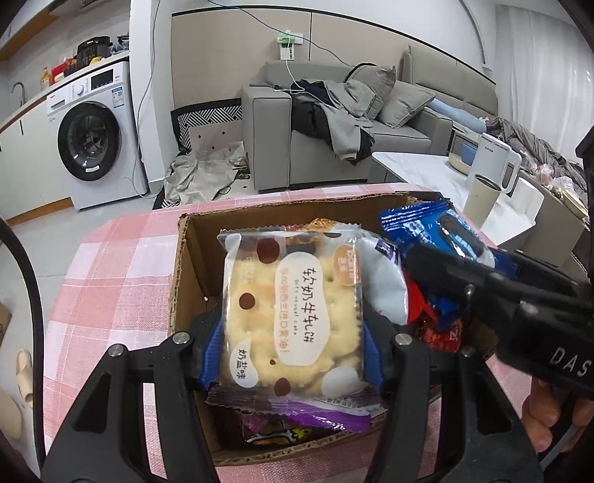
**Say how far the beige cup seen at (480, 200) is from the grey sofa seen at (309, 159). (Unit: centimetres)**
94.6

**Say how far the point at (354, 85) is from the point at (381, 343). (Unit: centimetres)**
173.5

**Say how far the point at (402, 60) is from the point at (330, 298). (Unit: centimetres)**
281.3

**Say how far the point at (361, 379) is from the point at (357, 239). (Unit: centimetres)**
6.6

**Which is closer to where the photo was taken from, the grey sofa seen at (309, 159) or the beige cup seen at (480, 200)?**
beige cup

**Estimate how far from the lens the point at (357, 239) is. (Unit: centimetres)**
11.3

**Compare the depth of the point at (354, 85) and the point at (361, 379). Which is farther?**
point at (354, 85)

